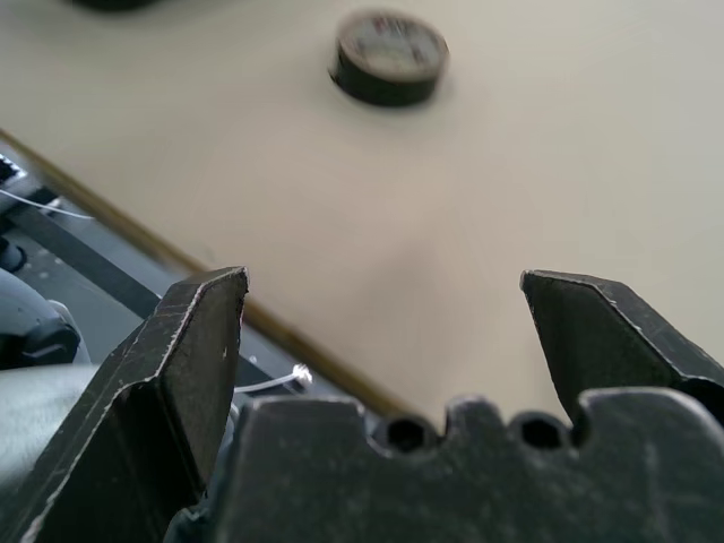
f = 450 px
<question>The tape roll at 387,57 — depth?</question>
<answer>0.202 m.</answer>
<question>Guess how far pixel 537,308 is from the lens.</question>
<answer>0.099 m.</answer>
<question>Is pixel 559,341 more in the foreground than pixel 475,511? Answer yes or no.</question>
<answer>No.</answer>
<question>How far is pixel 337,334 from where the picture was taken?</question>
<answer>0.141 m.</answer>
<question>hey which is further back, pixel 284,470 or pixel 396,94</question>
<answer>Pixel 396,94.</answer>
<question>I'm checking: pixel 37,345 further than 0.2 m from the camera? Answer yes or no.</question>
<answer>Yes.</answer>
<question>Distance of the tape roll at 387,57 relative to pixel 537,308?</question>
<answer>0.149 m.</answer>
